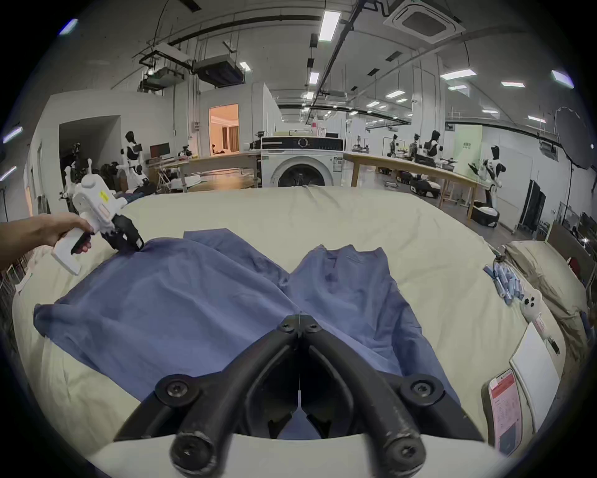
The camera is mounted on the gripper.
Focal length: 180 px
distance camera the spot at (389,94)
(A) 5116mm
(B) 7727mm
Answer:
A
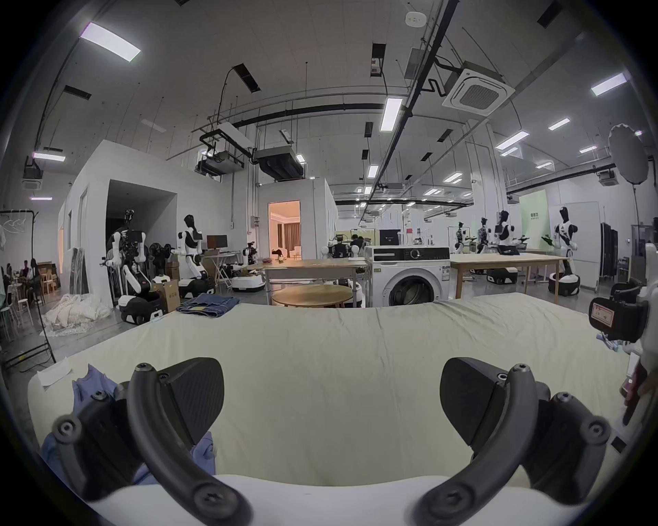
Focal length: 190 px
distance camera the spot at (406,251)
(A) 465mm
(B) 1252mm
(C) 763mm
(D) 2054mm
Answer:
B
